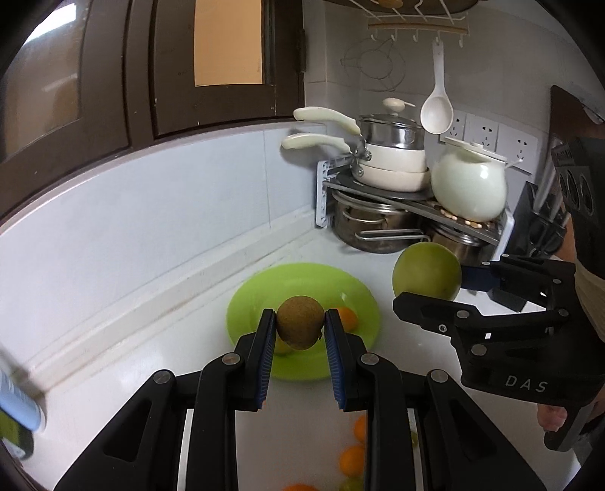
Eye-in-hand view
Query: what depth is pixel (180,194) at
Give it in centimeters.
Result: The estimated depth of pixel (180,194) from the camera is 30.0cm.
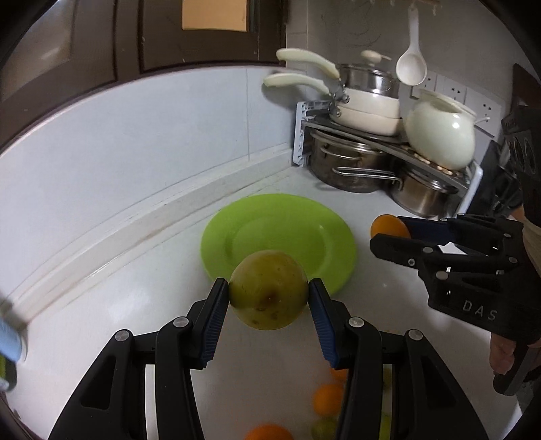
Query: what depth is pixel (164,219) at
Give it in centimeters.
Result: The estimated depth of pixel (164,219) from the camera is 31.6cm.
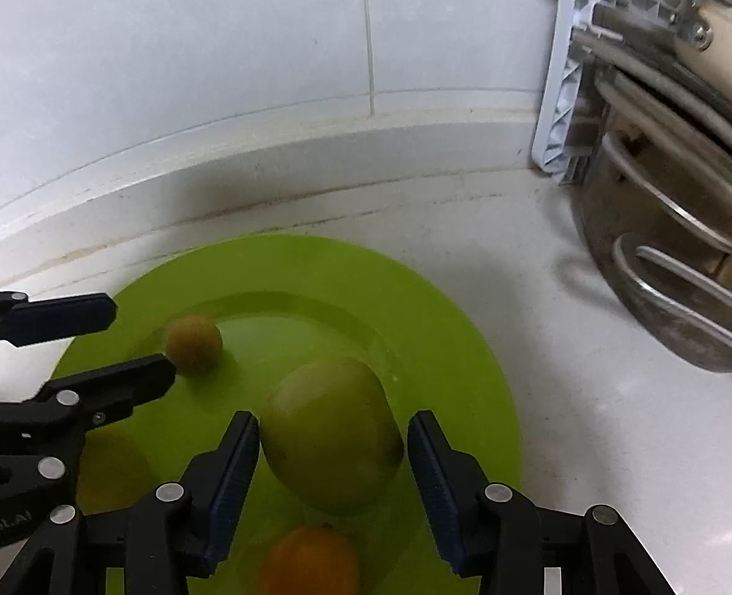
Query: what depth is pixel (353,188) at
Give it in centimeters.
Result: The estimated depth of pixel (353,188) from the camera is 25.5cm.
